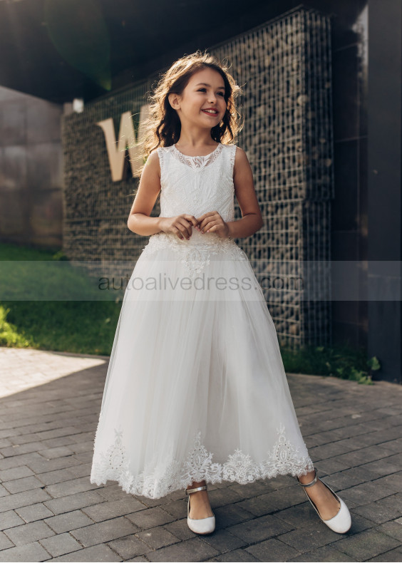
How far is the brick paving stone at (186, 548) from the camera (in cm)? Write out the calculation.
Edge pixels: (146, 556), (217, 551)
True size ≈ 27.8 cm
Size in the image = sqrt((217 - 146)^2 + (556 - 551)^2) = 71 px
Focal length ≈ 540 px
Distance from the camera = focal length * true size / size in the image = 540 * 27.8 / 71 = 211.4 cm
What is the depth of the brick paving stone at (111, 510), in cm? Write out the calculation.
Edge pixels: (88, 516), (140, 500)
True size ≈ 24.9 cm
Size in the image = sqrt((140 - 88)^2 + (516 - 500)^2) = 54 px
Distance from the camera = focal length * true size / size in the image = 540 * 24.9 / 54 = 249.0 cm
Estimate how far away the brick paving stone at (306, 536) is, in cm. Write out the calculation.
Edge pixels: (278, 537), (342, 537)
True size ≈ 25.9 cm
Size in the image = 342 - 278 = 64 px
Distance from the camera = focal length * true size / size in the image = 540 * 25.9 / 64 = 218.5 cm
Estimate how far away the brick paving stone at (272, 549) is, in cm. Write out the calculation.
Edge pixels: (245, 548), (298, 554)
True size ≈ 20.7 cm
Size in the image = sqrt((298 - 245)^2 + (554 - 548)^2) = 53 px
Distance from the camera = focal length * true size / size in the image = 540 * 20.7 / 53 = 210.9 cm
